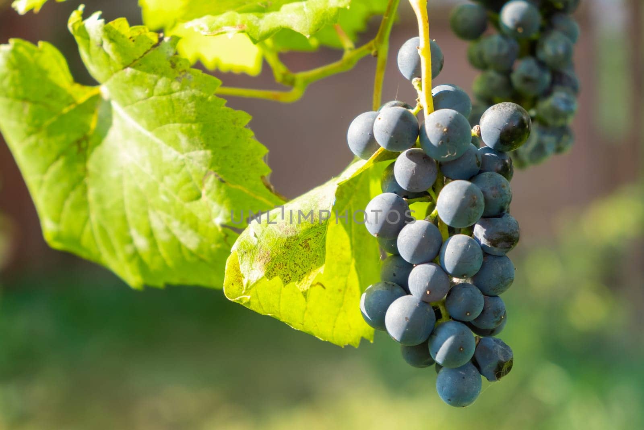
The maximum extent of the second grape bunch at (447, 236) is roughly twelve centimetres.
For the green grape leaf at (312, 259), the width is seven centimetres.
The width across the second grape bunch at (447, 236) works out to five centimetres.
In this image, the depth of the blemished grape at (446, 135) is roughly twenty-nine centimetres.
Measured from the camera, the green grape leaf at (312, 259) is thirty-two centimetres away.
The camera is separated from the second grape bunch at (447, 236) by thirty-one centimetres.
